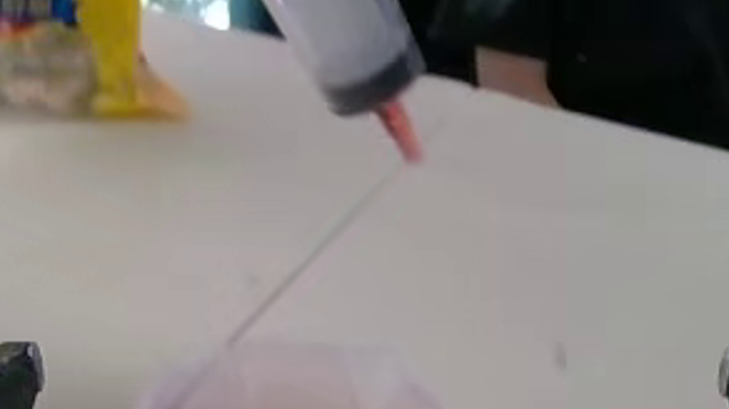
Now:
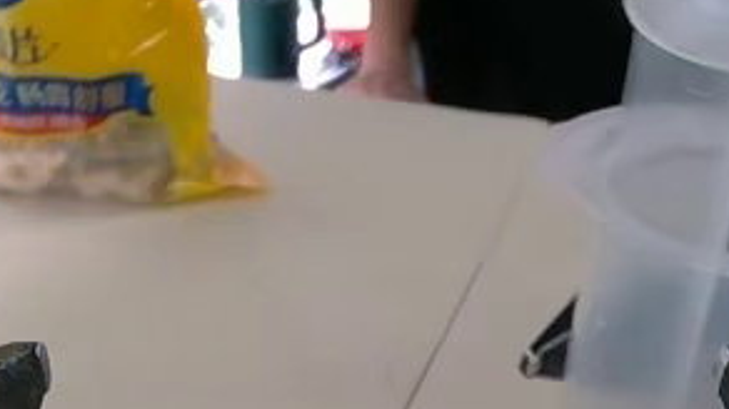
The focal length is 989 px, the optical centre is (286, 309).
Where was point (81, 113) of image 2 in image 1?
[8, 18]
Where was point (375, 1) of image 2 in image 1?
out of view
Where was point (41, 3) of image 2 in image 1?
out of view
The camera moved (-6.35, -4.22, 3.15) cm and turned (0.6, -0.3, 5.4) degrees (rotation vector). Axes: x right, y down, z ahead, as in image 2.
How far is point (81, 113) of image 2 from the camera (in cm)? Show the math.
In image 1: (8, 18)
Lens distortion: small
Corrected for the turn = (8, 18) rotated by (-0.6, 0.3, -5.4) degrees = (-11, 57)
Parallax in x = -11 − 81 = -92 px
Pixels from centre = -11 − 286 = -297 px
Depth = (focal length × move right − pixels from centre × move ahead) ÷ parallax = (989 × (-6.35) − (-297) × 3.15) ÷ (-92) = (-6280.15 − (-935.55)) ÷ (-92) = -5344.6 ÷ (-92) = 58.1 cm
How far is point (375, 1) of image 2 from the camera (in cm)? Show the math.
In image 1: out of view, so can't triangulate
Depth by eye ≈ 111.7 cm
